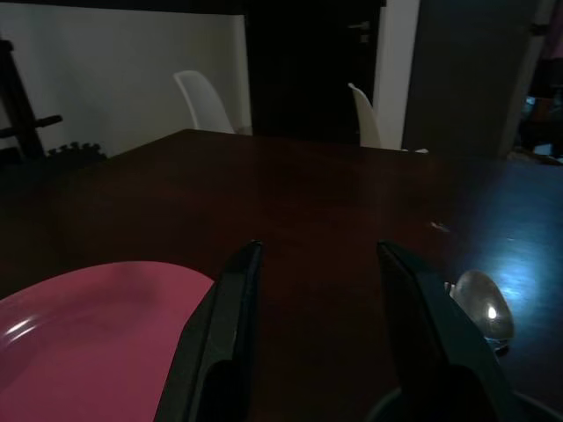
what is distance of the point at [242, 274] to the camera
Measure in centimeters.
The camera is 8.5 cm from the point at [242, 274].

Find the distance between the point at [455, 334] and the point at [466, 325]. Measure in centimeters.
About 0.4 cm.

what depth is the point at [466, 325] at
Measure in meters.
Estimated at 0.072 m.

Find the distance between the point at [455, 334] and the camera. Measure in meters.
I'd estimate 0.070 m.

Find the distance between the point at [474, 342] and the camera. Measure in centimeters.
6.8 cm, roughly.

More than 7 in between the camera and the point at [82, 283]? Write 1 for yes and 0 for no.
1

